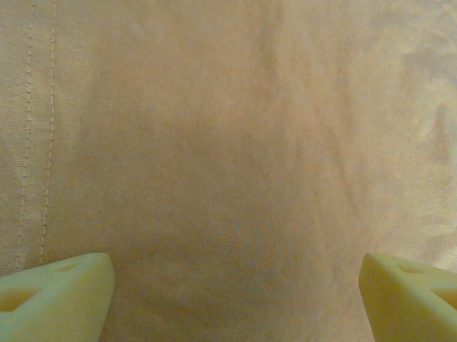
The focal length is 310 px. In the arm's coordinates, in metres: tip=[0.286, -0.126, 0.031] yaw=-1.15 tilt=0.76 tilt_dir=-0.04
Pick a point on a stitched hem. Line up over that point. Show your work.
Stitched hem: pixel (37, 125)
Going straight down, the gripper lands at: (216, 263)
Gap right in the image ≈ -0.061 m
Gap up in the image ≈ 0.044 m
Image right, in the arm's axes = (cos(yaw), sin(yaw)) = (cos(-1.15), sin(-1.15)) = (0.408, -0.913)
Image up, in the arm's axes = (-sin(yaw), cos(yaw)) = (0.913, 0.408)
Move = gap right × image right + gap up × image up = -0.061 × (0.408, -0.913) + 0.044 × (0.913, 0.408) = (0.015, 0.074) m
New position = tip + move = (0.286, -0.126) + (0.015, 0.074) = (0.301, -0.052) m
Distance to move = √(0.015² + 0.074²) = 0.076 m
Lined up already (within 0.02 m)? 0.076 ≥ 0.02, so no
